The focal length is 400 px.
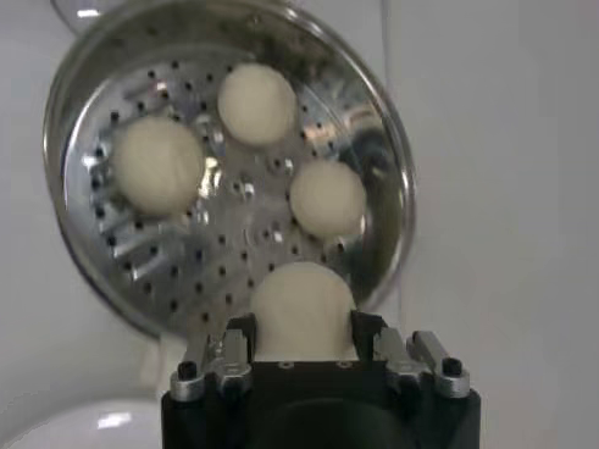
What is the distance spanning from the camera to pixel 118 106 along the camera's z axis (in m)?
0.340

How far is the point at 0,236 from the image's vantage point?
405mm

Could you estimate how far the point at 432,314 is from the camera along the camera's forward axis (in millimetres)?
542

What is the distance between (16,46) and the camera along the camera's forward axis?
0.457 metres

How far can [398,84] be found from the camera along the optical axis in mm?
687

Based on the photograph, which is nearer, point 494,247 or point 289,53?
point 289,53

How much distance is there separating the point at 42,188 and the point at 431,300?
0.499 m

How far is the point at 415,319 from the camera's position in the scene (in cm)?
56.7

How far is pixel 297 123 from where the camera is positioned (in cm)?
41.5

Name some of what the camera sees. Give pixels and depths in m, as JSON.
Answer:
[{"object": "basket", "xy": [104, 73], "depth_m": 0.323}]

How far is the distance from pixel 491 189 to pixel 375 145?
0.224 m

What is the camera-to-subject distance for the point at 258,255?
36.7 cm

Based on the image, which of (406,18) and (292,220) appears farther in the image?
(406,18)

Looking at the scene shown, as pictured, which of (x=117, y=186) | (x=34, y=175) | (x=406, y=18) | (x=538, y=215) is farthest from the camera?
(x=406, y=18)

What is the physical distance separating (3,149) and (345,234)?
38.1cm

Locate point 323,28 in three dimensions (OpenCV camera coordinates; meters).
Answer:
(0.022, -0.179, 0.370)

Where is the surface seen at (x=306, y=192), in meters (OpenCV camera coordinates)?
(0.006, -0.029, 0.368)

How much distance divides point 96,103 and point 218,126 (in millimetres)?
105
